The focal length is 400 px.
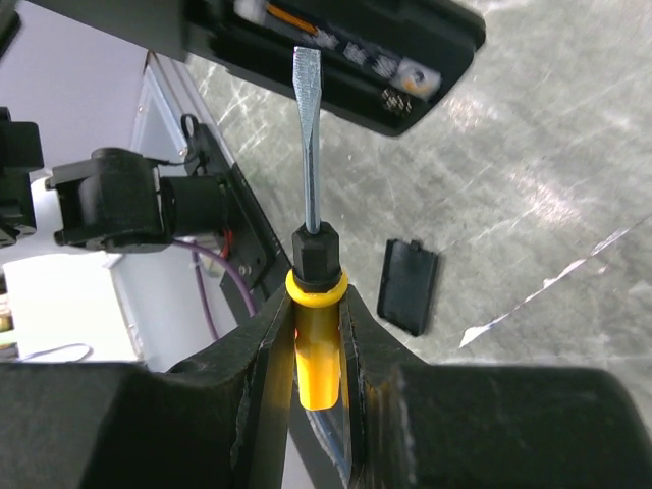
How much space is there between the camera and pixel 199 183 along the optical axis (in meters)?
0.399

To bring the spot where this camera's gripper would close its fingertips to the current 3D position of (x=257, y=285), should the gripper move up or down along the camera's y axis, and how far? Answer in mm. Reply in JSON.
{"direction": "down", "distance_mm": 25}

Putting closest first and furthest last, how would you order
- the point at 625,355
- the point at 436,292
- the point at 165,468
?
the point at 165,468 < the point at 625,355 < the point at 436,292

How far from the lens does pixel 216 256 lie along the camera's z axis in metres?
0.403

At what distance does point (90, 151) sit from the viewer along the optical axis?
2.100ft

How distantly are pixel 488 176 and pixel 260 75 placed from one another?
0.162 m

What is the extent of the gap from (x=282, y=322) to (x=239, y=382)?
4.3 cm

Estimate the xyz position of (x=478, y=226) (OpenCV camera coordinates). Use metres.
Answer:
(0.081, -0.009, 0.224)

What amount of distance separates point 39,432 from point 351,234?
10.74 inches

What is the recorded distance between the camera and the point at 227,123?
1.394 feet

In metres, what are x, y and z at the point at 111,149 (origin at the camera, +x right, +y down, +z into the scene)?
(-0.190, -0.080, 0.341)

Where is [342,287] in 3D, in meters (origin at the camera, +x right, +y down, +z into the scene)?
(0.003, 0.014, 0.126)

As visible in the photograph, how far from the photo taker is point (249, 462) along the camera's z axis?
0.067 metres

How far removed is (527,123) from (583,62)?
3.4 cm

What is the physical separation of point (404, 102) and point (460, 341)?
184 millimetres

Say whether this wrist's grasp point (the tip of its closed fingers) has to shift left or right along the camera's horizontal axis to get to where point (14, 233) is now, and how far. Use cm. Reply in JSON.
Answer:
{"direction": "left", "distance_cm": 18.6}

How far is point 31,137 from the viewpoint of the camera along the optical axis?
0.214 meters

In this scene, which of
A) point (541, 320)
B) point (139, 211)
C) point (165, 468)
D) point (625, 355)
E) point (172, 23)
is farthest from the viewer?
point (139, 211)

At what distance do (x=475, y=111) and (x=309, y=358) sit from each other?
0.162m

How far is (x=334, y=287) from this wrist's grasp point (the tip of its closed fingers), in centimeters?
2.6

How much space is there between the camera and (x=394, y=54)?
80 millimetres

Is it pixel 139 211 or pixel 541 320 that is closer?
pixel 541 320

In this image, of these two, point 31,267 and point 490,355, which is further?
point 31,267

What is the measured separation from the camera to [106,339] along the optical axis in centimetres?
216.5

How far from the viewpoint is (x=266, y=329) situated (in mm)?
97

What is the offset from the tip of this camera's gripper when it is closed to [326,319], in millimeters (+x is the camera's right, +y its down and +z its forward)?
(3, 6, -20)

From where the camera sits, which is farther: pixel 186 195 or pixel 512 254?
pixel 186 195
